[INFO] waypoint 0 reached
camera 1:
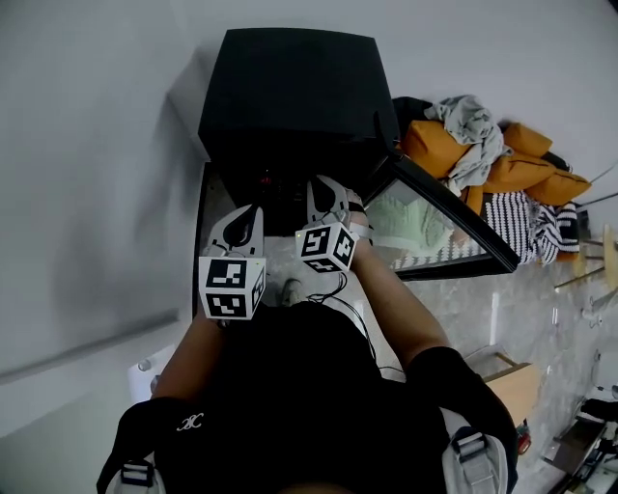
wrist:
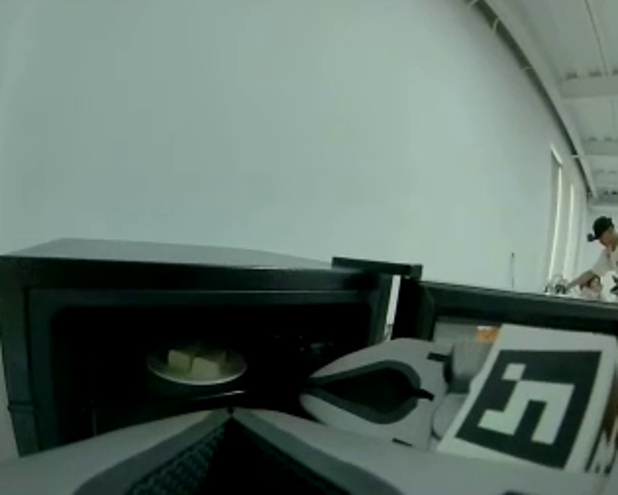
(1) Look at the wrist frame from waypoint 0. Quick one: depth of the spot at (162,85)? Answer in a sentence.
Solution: From where the picture was taken, the spot at (162,85) is about 577 mm away.
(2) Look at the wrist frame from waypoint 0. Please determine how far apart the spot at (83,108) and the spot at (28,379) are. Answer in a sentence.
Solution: The vector from the spot at (83,108) to the spot at (28,379) has a length of 589 mm.
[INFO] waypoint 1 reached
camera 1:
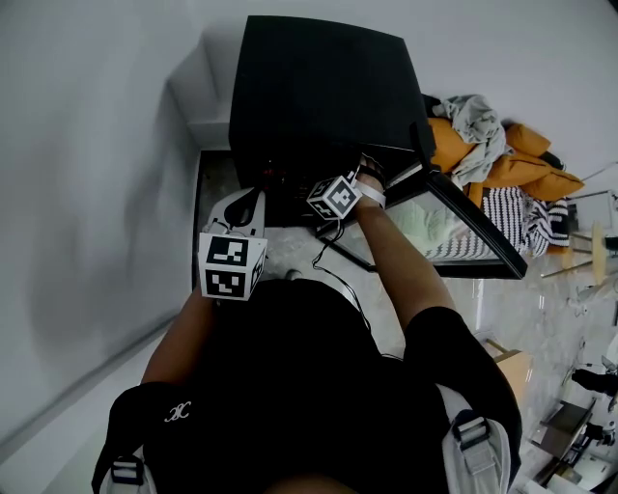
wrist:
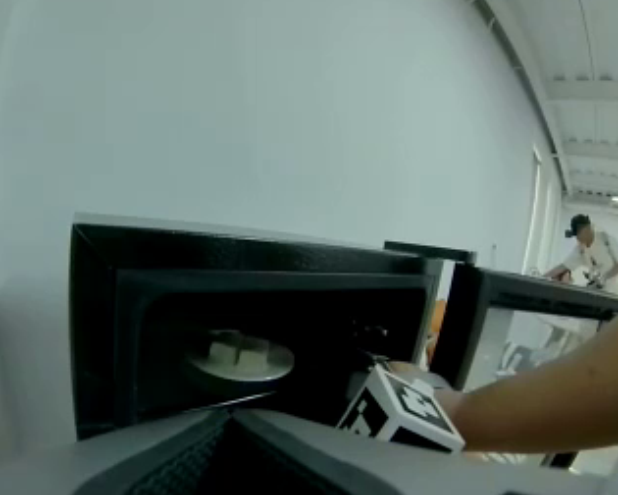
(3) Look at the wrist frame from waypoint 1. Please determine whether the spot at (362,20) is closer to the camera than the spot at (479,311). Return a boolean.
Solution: false
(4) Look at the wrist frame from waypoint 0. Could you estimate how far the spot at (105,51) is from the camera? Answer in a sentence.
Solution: Measured from the camera, the spot at (105,51) is 487 mm away.
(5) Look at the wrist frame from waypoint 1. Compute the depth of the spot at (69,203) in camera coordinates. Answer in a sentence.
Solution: The z-distance from the camera to the spot at (69,203) is 427 mm.
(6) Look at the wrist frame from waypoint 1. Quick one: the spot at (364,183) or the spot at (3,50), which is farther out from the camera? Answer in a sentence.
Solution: Of the spot at (3,50) and the spot at (364,183), the one farther from the camera is the spot at (364,183).
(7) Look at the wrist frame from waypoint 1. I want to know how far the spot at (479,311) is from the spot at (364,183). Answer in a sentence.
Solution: The distance from the spot at (479,311) to the spot at (364,183) is 702 mm.
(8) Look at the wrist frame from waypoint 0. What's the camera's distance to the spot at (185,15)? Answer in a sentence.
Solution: The photo places the spot at (185,15) at a depth of 594 mm.
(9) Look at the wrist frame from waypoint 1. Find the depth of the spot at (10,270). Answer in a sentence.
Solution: The photo places the spot at (10,270) at a depth of 362 mm.
